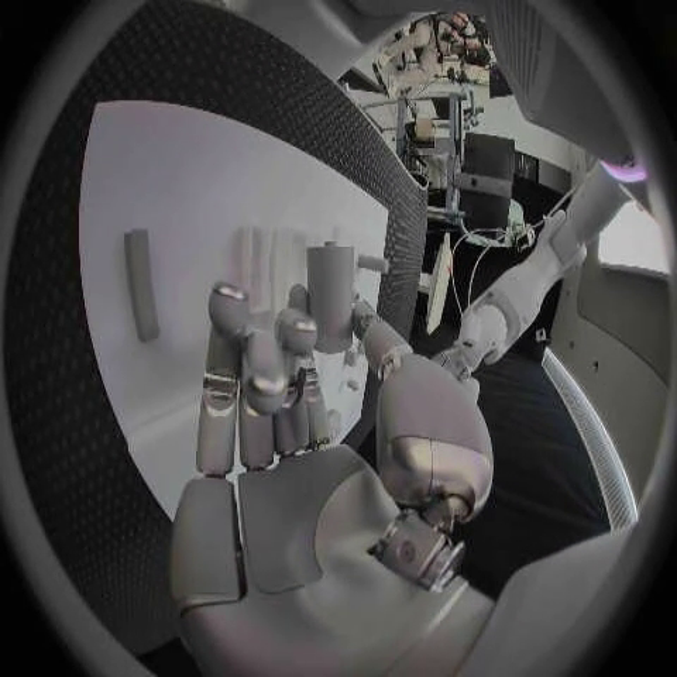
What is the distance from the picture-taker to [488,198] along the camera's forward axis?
0.749 metres

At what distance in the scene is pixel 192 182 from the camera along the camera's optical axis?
3.44 inches

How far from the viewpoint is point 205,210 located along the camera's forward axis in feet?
0.331

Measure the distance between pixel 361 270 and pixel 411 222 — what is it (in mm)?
283

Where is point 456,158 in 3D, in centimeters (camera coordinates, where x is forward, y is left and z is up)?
(78.1, -71.9, 84.5)

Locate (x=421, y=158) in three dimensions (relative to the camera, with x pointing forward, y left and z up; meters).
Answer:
(0.886, -0.532, 0.879)

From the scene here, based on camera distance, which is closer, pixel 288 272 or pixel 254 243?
pixel 254 243

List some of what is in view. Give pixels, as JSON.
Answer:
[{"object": "board", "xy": [169, 185]}, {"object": "upright peg", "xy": [333, 296]}]

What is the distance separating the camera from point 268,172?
13.0 centimetres

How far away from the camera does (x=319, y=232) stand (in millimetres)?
193

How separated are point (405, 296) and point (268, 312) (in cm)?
46.1

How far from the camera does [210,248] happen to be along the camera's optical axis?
0.112 m

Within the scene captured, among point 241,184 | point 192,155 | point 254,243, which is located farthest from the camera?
point 254,243

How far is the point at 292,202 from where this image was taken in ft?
0.513

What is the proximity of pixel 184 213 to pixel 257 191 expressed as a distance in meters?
0.060

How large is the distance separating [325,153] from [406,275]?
0.397 m

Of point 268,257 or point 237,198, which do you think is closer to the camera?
point 237,198

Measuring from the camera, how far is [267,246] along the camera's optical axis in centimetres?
14.9
